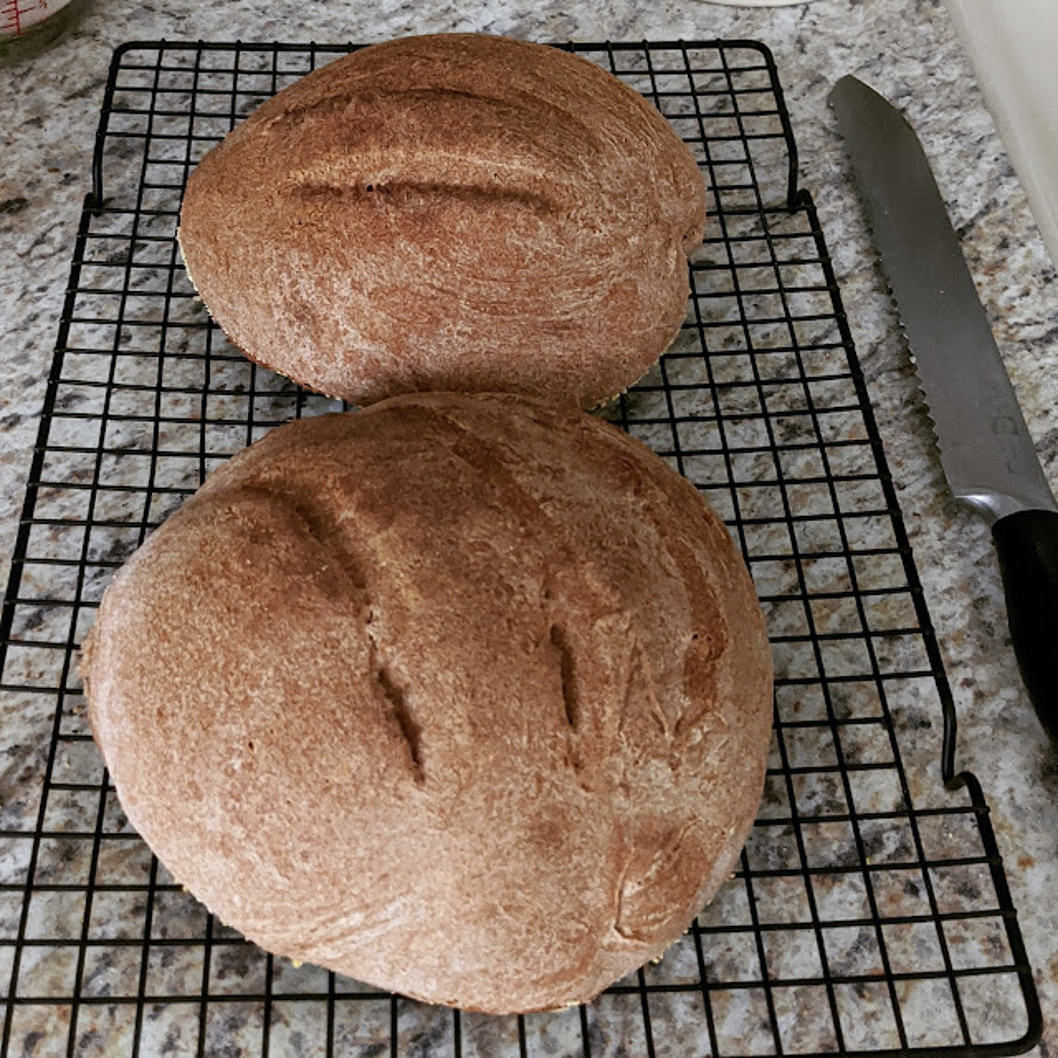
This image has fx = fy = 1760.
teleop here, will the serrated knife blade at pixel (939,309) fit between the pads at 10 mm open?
no

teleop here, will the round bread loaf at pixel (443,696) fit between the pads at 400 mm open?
yes

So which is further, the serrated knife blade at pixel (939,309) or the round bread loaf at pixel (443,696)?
the serrated knife blade

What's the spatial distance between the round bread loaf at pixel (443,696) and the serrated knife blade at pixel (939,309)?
0.277 m

